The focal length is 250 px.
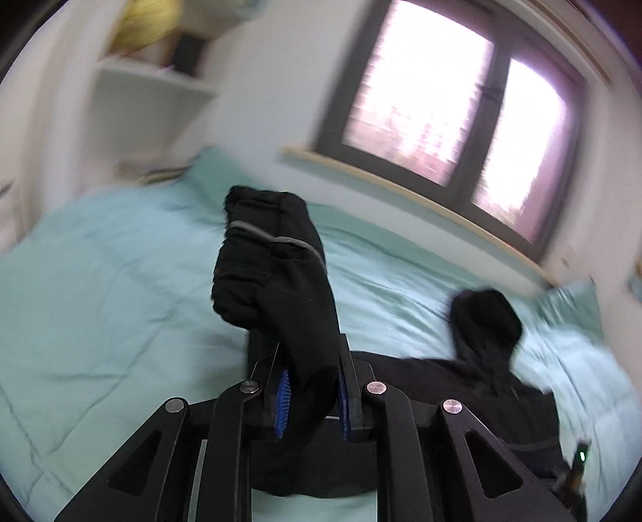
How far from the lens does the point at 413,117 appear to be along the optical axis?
76.1 centimetres

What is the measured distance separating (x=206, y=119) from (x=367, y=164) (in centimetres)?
64.8

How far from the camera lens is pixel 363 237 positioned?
77.9 centimetres

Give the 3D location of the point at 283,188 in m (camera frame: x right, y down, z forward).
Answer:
(-0.119, -0.293, 0.834)

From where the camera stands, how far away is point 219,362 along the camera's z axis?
302mm

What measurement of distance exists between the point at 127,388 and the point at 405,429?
0.308m

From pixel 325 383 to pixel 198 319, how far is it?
0.320 metres

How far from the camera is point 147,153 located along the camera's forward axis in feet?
2.305

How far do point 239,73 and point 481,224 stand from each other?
1.121 metres

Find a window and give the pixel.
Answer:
[458,105]

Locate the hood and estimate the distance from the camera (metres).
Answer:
(488, 321), 0.530 metres

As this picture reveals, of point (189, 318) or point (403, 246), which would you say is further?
point (403, 246)

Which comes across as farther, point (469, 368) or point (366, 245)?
point (366, 245)

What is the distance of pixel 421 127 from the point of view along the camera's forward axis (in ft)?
2.532

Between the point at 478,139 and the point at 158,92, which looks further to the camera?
the point at 478,139

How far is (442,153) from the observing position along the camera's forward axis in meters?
0.796

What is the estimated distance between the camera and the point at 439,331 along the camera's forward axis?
0.543m

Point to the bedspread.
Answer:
(100,289)

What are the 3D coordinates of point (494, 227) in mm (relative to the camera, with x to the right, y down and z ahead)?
(756, -191, 845)

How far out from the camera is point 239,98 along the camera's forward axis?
70.9 cm
